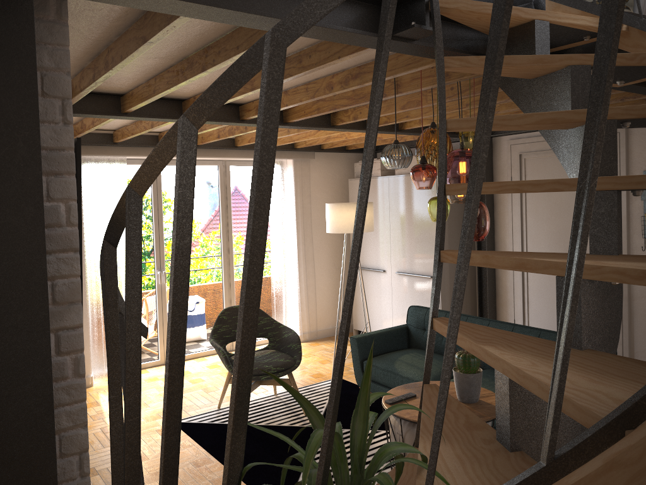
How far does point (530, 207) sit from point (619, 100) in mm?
1793

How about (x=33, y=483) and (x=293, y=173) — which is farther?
(x=293, y=173)

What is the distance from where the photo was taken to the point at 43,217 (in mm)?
1425

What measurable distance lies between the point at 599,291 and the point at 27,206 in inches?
59.3

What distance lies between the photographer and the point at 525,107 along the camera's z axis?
227 cm

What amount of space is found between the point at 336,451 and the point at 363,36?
147 centimetres

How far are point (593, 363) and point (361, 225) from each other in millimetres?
770

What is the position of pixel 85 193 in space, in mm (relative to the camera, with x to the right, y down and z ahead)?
(-2306, -244, 5427)

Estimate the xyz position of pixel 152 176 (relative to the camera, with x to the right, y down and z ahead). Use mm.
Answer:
(-377, -93, 1235)

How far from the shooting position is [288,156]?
669cm

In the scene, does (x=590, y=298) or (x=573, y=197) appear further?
(x=573, y=197)

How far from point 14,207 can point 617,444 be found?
1392 mm

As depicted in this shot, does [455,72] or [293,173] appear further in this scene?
[293,173]

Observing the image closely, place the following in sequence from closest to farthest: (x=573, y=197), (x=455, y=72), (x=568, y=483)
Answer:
(x=568, y=483) → (x=455, y=72) → (x=573, y=197)

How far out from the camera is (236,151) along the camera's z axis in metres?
6.28

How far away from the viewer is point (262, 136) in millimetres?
1037

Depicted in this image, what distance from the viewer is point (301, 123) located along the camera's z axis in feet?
15.1

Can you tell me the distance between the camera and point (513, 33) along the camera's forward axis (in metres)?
2.30

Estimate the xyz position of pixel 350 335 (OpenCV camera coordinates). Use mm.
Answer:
(354, 1499, 7212)

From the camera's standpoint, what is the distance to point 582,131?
193cm

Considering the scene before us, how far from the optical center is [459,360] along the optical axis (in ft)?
10.1

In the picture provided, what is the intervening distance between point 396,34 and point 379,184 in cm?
451

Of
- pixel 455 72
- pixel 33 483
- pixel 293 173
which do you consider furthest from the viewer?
pixel 293 173
